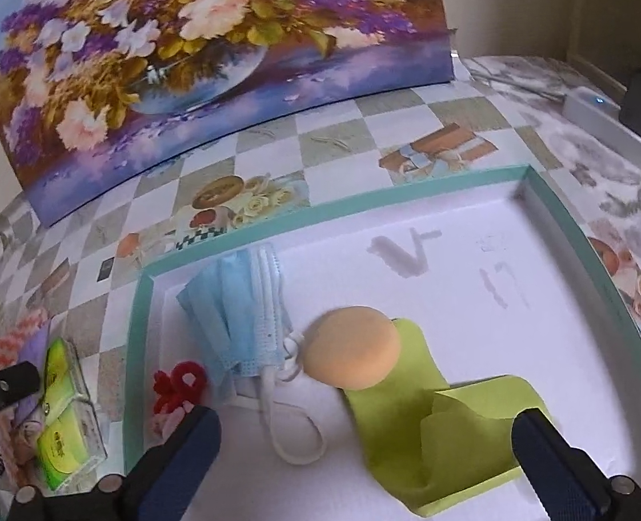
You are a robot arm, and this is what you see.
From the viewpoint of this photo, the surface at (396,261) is 0.221 m away.
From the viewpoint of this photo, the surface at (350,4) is 0.299 m away.
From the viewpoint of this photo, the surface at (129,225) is 0.331 m away.
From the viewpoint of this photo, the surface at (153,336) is 0.226 m away.
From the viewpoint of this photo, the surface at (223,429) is 0.182 m away.
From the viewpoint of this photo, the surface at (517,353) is 0.166 m away.
